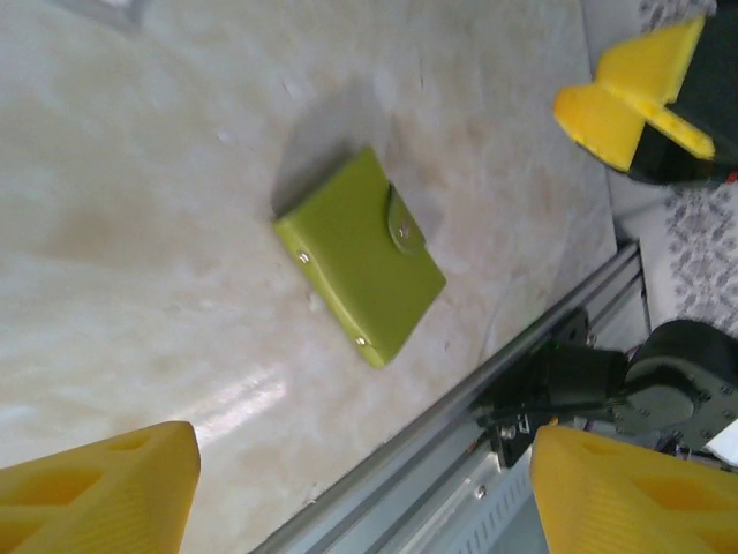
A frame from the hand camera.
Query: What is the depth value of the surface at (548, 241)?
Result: Around 44.0 cm.
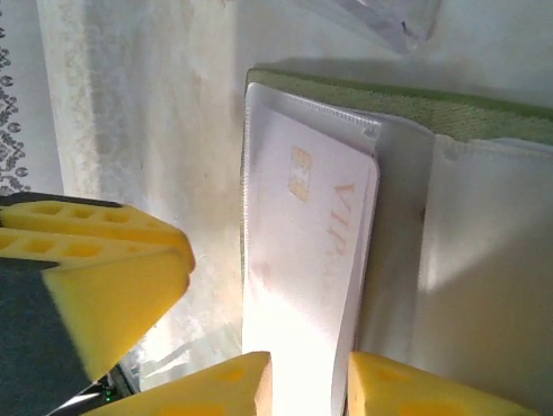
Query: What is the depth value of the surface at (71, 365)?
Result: Around 12.3 cm.
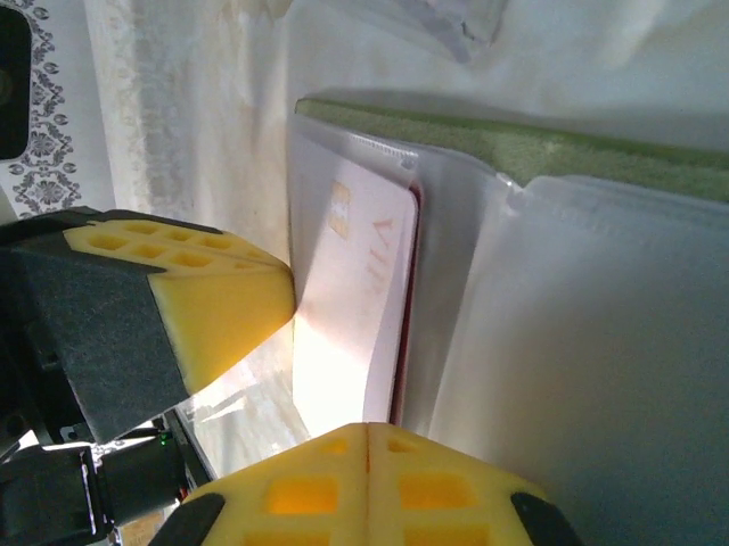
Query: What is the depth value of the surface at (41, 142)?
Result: Around 55.3 cm.
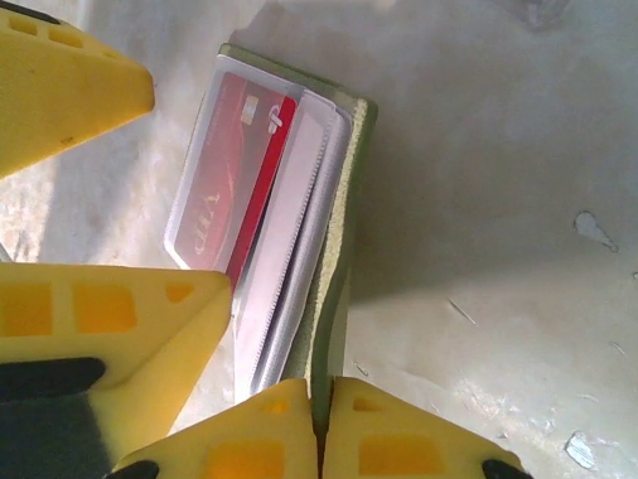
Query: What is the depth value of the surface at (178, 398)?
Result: Around 9.4 cm.
